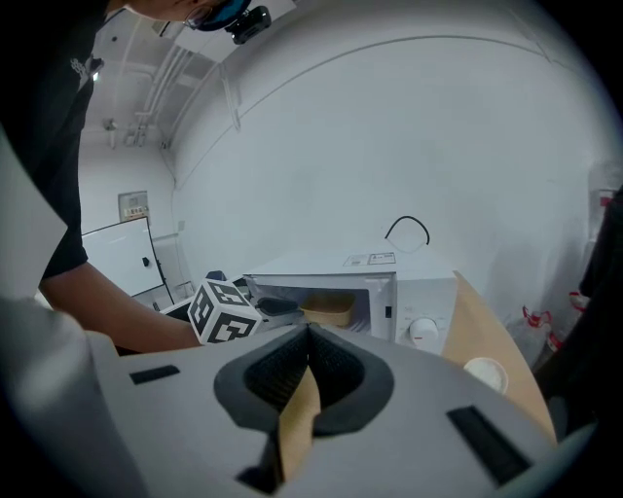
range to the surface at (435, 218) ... 538 mm
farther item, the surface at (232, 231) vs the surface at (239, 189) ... The surface at (232, 231)
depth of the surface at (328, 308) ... 399 mm
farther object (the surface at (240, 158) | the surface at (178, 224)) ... The surface at (178, 224)
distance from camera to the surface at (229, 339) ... 156 mm
